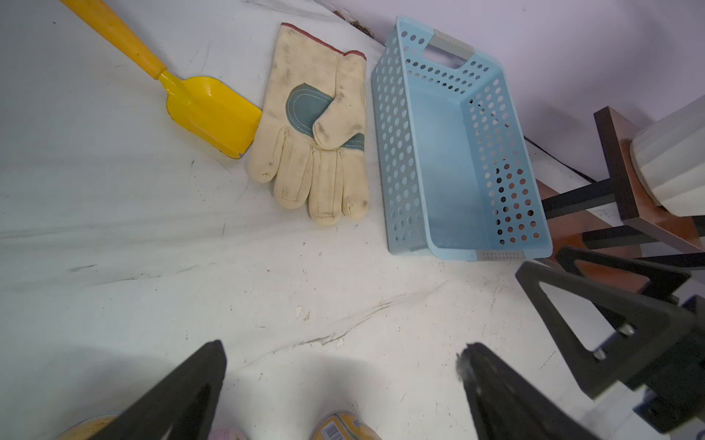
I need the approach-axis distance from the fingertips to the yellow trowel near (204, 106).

roughly 21.9 centimetres

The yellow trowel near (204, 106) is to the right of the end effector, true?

no

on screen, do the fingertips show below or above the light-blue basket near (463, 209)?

below

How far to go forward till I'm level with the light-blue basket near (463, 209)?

roughly 29.8 centimetres

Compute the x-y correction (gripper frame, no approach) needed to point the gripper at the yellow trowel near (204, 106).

left by 14.9 centimetres; up by 6.8 centimetres

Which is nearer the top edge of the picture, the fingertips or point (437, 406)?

the fingertips

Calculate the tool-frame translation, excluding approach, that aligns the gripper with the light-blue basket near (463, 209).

right by 18.9 centimetres; down by 8.3 centimetres

